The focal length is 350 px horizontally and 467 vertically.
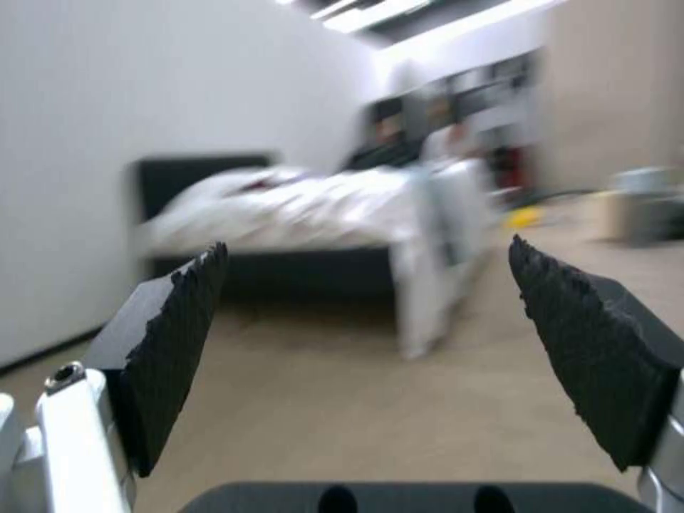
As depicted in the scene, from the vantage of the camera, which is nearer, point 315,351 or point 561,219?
point 315,351

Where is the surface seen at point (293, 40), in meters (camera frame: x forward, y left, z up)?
(4.028, 0.566, 1.877)

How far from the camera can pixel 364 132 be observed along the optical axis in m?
5.47

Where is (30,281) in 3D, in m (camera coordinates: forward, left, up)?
(1.953, 1.765, -0.111)

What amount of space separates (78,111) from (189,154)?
2.562ft

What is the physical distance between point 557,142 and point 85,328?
5.26 metres

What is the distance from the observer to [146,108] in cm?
253.1

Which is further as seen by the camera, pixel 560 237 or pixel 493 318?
pixel 560 237

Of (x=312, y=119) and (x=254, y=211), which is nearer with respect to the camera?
(x=254, y=211)

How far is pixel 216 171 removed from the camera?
3.00 metres

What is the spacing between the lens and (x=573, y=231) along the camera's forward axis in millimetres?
2783

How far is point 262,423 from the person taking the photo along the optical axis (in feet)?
3.73

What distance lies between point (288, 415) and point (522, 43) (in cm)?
495.2

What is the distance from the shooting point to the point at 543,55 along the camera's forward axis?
4416 mm

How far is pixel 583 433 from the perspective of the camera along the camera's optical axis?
88.7 cm

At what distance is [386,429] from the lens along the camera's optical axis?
1.02 metres

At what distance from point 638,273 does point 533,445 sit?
4.711ft

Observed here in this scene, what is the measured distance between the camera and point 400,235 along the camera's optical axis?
4.508 feet

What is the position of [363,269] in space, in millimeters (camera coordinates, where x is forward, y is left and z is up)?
(1534, -93, -45)

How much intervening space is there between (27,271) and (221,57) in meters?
1.96

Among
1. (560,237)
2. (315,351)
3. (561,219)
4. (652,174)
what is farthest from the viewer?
(561,219)

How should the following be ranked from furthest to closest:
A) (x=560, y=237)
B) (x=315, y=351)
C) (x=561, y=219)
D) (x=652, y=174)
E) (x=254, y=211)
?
(x=561, y=219)
(x=560, y=237)
(x=652, y=174)
(x=254, y=211)
(x=315, y=351)

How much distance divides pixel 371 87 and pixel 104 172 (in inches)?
171.99
